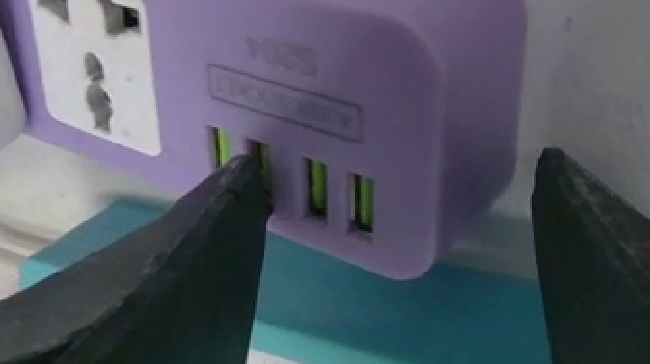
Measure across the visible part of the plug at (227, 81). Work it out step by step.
True size ≈ 10.2 cm
Edges: (11, 42), (516, 134)
Apparent size = √((516 − 11)² + (134 − 42)²) = 513 px
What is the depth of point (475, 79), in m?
0.134
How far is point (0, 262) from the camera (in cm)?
26.9
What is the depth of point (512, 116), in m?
0.149
